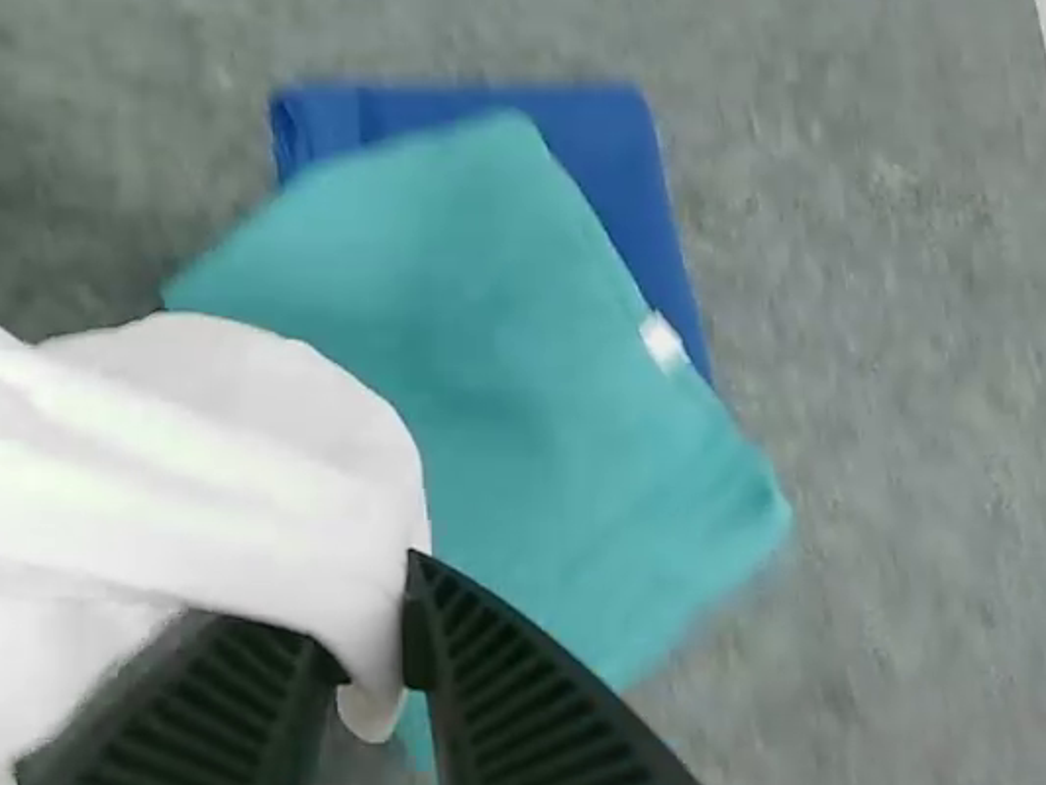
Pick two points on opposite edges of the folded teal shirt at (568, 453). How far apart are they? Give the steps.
Actual size ~ 17.5 cm
Edge pixels: (311, 173), (707, 604)
Size in pixels = sqrt((707 - 311)**2 + (604 - 173)**2) = 585 px
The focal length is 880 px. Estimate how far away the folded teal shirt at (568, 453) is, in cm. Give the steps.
Distance from the camera = focal length * actual size / size in pixels = 880 * 17.5 / 585 = 26.3 cm
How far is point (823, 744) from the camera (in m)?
0.330
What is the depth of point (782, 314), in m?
0.354
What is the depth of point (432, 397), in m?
0.264
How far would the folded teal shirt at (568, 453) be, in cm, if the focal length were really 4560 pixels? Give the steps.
Distance from the camera = focal length * actual size / size in pixels = 4560 * 17.5 / 585 = 136.4 cm
